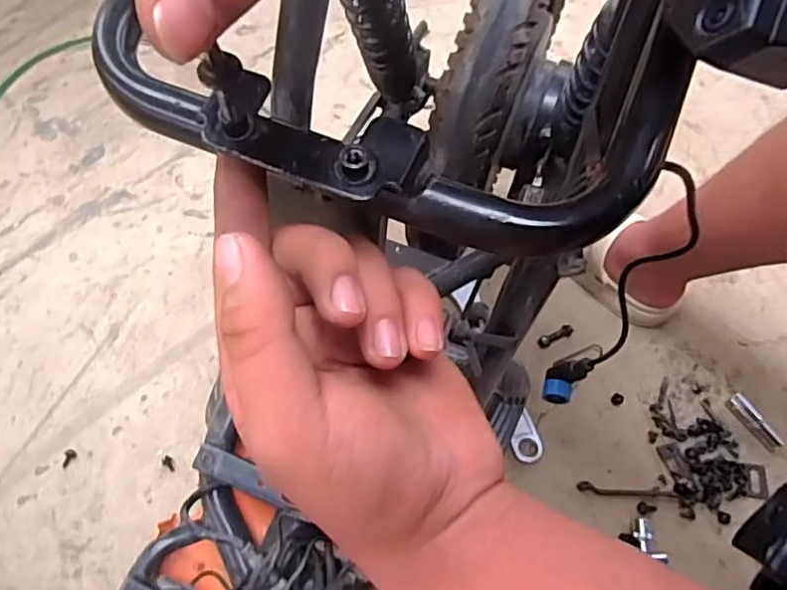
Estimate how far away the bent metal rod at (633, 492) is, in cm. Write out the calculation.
Opposite edges: (575, 486), (677, 497)
Real size ≈ 13.0 cm
Apparent size = √((677 - 575)² + (497 - 486)²) = 103 px
Focal length ≈ 600 px
Depth = focal length · real size / apparent size = 600 · 13.0 / 103 = 75.7 cm
